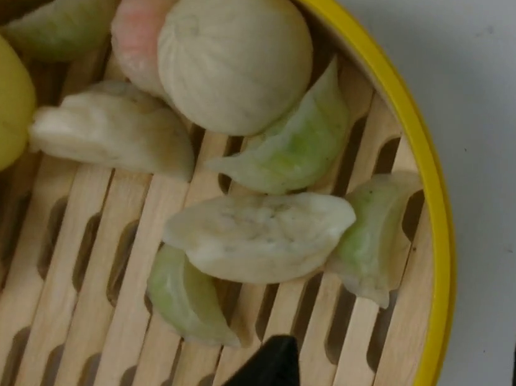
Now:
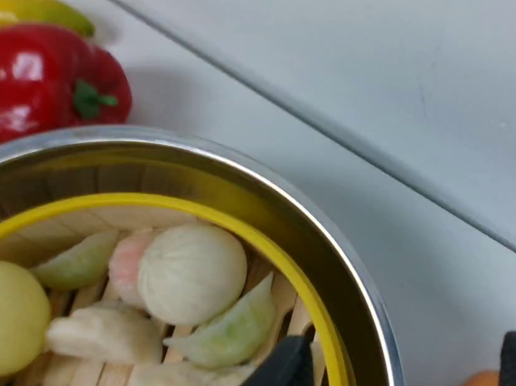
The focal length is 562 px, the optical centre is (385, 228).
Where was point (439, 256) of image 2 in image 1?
out of view
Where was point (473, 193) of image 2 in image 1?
out of view
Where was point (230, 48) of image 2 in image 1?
out of view
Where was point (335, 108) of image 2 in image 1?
out of view
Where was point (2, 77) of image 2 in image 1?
out of view
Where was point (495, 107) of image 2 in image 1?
out of view
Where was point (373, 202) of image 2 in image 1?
out of view
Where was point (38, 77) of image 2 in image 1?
out of view
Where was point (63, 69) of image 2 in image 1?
out of view
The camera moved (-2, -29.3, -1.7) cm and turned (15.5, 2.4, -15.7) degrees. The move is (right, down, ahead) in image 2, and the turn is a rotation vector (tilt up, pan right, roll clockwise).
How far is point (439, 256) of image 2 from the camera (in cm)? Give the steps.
Match in image 1: out of view, so can't triangulate
Estimated depth ≈ 32.6 cm
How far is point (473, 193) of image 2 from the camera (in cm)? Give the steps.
Match in image 1: out of view, so can't triangulate
Estimated depth ≈ 34.5 cm
